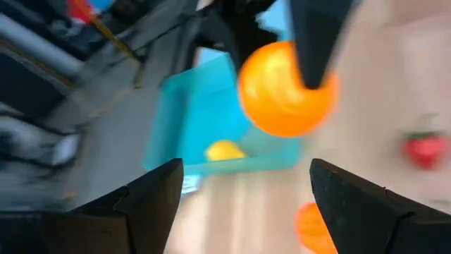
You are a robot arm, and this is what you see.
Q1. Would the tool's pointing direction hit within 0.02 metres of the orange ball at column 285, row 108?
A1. no

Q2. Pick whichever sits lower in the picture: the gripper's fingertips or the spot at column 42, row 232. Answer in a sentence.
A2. In the picture, the spot at column 42, row 232 appears lower than the gripper's fingertips.

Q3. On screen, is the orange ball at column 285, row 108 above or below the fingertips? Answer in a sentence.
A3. The orange ball at column 285, row 108 appears above the fingertips in the shot.

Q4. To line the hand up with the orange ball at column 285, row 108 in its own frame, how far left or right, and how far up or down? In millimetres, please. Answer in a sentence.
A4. The sideways and vertical offset from the gripper's axis to the orange ball at column 285, row 108 is 18 millimetres right and 27 millimetres up.

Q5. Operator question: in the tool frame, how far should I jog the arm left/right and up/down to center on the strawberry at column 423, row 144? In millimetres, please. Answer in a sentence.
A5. To center the strawberry at column 423, row 144 on the tool axis, the gripper moves 169 millimetres right and 28 millimetres down.

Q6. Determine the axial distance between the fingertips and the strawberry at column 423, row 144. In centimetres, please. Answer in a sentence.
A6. Along the gripper's pointing direction, the strawberry at column 423, row 144 lies ahead of the fingertips by 9.3 centimetres.

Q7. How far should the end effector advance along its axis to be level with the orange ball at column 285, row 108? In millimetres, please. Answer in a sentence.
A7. The gripper's remaining advance to be level with the orange ball at column 285, row 108 is 10 millimetres.

